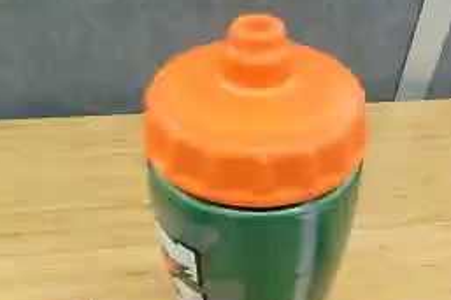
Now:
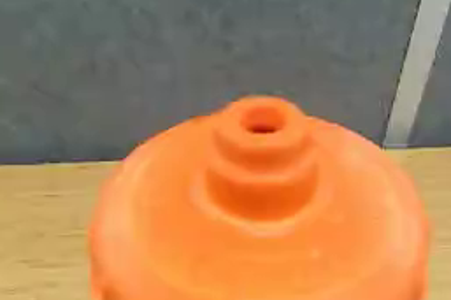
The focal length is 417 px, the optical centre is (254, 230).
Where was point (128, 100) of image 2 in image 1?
[66, 42]
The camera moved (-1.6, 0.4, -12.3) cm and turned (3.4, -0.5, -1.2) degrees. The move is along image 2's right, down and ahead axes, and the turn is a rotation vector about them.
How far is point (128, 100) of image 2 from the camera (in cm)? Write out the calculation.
Same point in image 1: (66, 42)
Lens distortion: small
With the camera's turn undone = (66, 42) rotated by (-3.4, 0.5, 1.2) degrees = (79, 68)
Disparity in x = 79 - 128 = -49 px
Pixels from centre = 79 - 254 = -175 px
Depth = (focal length * move right - pixels from centre * move ahead) / disparity = (417 * (-1.6) - (-175) * (-12.3)) / (-49) = (-667.2 - 2152.5) / (-49) = -2819.7 / (-49) = 57.5 cm
